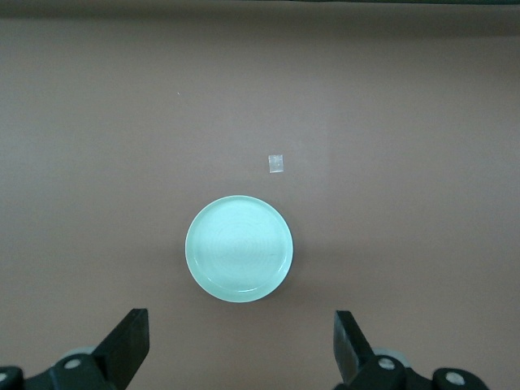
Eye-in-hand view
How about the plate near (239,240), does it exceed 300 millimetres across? no
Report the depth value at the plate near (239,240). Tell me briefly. Along the camera's viewing axis, the plate near (239,240) is 0.553 metres out.
